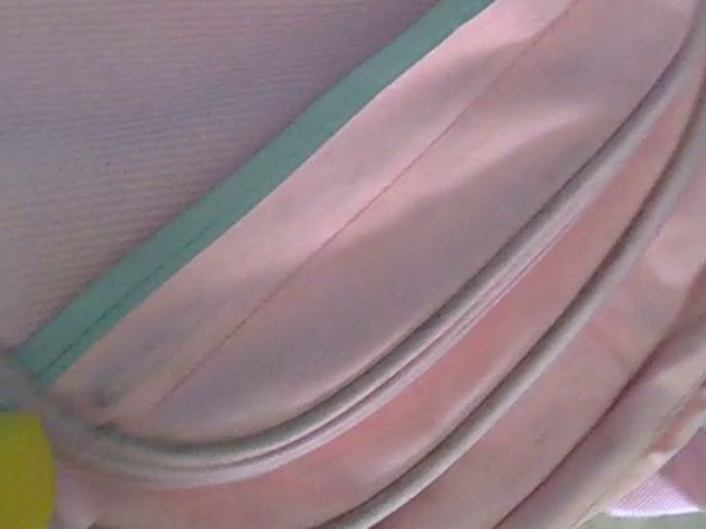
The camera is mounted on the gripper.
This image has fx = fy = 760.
Find the real distance, not the image one, between the surface at column 507, row 328 and the surface at column 357, row 400. In millimeters, please.
Answer: Close to 42 millimeters.
Can you tell how far the surface at column 507, row 328 is from the camera? In millimeters, please.
Answer: Roughly 187 millimeters from the viewpoint.
What's the distance to the surface at column 289, row 216 from the camera position? In millimeters, please.
Answer: Depth: 172 millimeters.
Which is nearer to us in this shot, the surface at column 544, row 475 or the surface at column 357, row 400?
Answer: That would be the surface at column 357, row 400.
At what distance from the camera does the surface at column 161, row 456 appear? In millimeters, please.
Answer: 164 millimeters from the camera.
is the camera less than 100 millimeters away from the surface at column 82, row 491
Answer: No
Quick check: how far is the surface at column 544, row 475 from the surface at column 289, row 216? In millimeters, please.
Answer: I get 99 millimeters.
